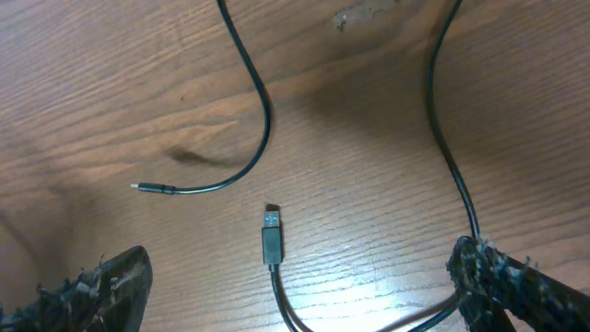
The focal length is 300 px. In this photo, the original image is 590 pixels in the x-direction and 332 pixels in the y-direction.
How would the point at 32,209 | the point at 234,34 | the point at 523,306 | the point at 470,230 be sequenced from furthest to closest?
the point at 32,209, the point at 234,34, the point at 470,230, the point at 523,306

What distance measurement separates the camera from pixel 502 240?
19.5 cm

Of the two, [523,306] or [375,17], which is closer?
[523,306]

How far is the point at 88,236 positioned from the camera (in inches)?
10.86

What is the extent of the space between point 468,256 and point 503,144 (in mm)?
149

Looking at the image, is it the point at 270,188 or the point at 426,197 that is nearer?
the point at 426,197

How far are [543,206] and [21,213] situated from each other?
0.446m

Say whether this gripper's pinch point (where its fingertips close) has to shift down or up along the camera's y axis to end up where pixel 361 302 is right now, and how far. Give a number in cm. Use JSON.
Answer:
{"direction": "down", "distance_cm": 6.4}

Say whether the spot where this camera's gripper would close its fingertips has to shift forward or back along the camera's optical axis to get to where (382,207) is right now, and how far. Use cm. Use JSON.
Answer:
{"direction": "forward", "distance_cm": 11.9}

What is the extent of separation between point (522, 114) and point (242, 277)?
0.230m

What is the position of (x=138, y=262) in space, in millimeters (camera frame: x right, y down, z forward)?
(-46, 29, 89)

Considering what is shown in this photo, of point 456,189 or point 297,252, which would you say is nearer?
point 456,189

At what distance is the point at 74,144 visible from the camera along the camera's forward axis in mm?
285

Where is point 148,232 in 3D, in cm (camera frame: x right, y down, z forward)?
(-12.5, 6.0, 26.0)

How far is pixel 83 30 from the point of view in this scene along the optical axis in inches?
11.37

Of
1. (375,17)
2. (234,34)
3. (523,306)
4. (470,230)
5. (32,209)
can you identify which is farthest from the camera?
(32,209)

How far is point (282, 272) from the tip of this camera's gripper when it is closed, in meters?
0.143

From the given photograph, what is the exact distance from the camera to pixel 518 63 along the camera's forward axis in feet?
0.647

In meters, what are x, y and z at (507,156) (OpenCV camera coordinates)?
(0.143, -0.005, 0.196)

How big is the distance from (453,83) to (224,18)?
7.36 inches

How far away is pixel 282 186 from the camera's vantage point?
0.233 meters

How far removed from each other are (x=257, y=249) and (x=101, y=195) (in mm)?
159

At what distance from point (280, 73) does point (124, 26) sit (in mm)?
162

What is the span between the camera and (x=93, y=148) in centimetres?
27.9

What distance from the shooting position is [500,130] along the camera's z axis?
0.198 metres

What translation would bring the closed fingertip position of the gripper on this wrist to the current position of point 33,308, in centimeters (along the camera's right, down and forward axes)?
(-5.2, -0.6, -3.5)

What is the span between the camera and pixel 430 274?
0.204 meters
